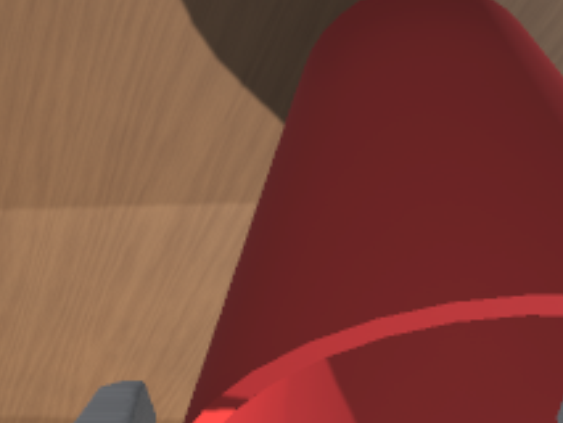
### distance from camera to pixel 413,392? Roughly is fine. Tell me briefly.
The depth of pixel 413,392 is 15 centimetres.

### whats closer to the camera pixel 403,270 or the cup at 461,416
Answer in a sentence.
Checking pixel 403,270 against the cup at 461,416, the one with less depth is pixel 403,270.

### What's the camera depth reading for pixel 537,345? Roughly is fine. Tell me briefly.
Pixel 537,345 lies at roughly 14 centimetres from the camera.

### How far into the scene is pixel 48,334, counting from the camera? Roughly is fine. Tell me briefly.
Pixel 48,334 sits 24 centimetres from the camera.

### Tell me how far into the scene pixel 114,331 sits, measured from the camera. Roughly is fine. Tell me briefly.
By my estimate, pixel 114,331 is 24 centimetres from the camera.

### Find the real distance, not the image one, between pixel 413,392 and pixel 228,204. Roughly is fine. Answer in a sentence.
The segment joining pixel 413,392 and pixel 228,204 has a length of 8 centimetres.

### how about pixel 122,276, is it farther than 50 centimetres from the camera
No.

